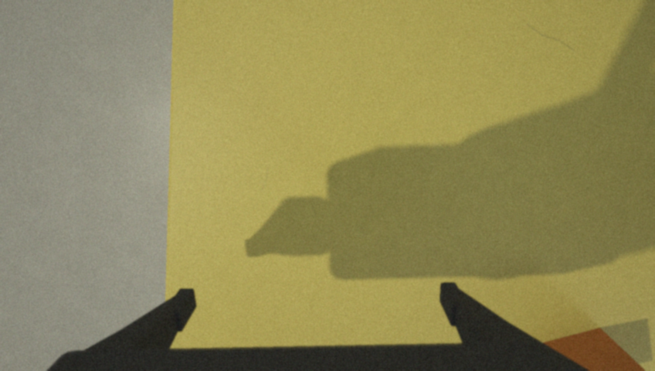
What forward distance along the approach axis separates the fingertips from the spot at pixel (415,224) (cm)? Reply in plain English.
In the gripper's forward direction, the gap from the tips to the spot at pixel (415,224) measures 3.3 centimeters.
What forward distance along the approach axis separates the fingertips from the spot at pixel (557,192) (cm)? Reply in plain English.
In the gripper's forward direction, the gap from the tips to the spot at pixel (557,192) measures 3.4 centimeters.
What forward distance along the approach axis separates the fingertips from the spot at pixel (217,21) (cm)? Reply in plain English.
In the gripper's forward direction, the gap from the tips to the spot at pixel (217,21) measures 3.4 centimeters.
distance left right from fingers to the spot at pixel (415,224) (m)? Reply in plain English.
To line the gripper up with the spot at pixel (415,224), it needs to move 0.046 meters to the right.
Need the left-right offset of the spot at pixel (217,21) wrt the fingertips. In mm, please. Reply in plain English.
Centering the tool tip on the spot at pixel (217,21) calls for a sideways translation of 42 millimeters to the left.
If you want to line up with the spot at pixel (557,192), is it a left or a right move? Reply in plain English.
From the hand's current position, the spot at pixel (557,192) is to the right.
